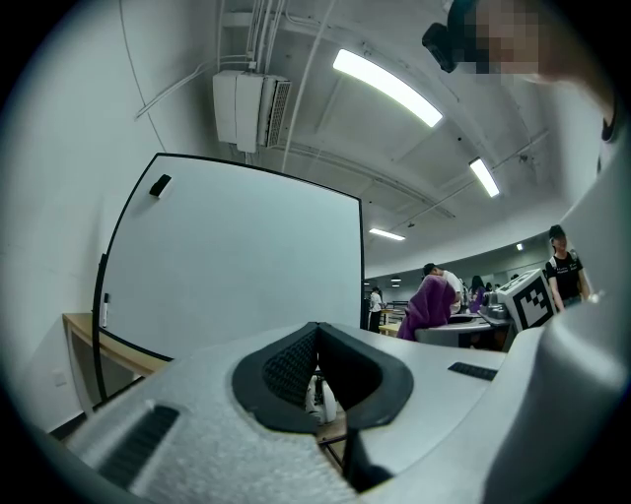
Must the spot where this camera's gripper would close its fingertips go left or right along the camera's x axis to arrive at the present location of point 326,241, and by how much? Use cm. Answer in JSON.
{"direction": "right", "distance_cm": 4.9}

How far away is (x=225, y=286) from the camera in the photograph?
497 millimetres

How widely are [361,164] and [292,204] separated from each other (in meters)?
2.390

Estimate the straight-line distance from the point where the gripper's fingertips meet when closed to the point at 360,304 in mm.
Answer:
625

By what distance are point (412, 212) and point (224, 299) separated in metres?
4.554

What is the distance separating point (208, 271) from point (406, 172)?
3283 mm

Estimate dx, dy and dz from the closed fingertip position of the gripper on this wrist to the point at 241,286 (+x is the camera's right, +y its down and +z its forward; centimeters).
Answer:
(-28.4, 8.9, 40.8)

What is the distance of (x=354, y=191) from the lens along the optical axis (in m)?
3.291

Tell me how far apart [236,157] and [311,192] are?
2564 mm

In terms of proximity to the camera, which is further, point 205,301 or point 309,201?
point 309,201

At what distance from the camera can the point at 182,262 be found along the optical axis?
454 mm

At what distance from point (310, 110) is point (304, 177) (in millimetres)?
1476

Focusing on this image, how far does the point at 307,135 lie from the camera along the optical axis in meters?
2.005

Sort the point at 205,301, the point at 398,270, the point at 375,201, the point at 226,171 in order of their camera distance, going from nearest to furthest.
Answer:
the point at 205,301 → the point at 226,171 → the point at 375,201 → the point at 398,270

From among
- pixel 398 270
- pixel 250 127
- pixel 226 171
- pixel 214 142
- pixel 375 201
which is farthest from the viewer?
pixel 398 270

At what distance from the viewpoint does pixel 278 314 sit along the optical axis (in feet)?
1.772

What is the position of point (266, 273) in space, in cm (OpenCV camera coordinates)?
(-18.8, 9.5, 56.5)

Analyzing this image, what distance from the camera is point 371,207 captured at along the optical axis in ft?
12.387

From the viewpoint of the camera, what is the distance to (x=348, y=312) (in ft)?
2.078

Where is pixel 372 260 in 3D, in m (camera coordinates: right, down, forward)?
(2.344, 0.461, 5.853)

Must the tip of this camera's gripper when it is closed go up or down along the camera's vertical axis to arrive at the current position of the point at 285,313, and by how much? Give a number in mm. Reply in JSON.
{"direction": "down", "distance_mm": 199}

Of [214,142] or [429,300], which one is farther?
[214,142]

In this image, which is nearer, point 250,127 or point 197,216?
point 197,216

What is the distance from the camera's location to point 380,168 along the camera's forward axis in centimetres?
245.5

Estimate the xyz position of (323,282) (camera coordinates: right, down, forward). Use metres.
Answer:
(0.040, 0.143, 0.637)

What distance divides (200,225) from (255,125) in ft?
5.223

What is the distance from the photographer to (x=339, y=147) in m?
2.159
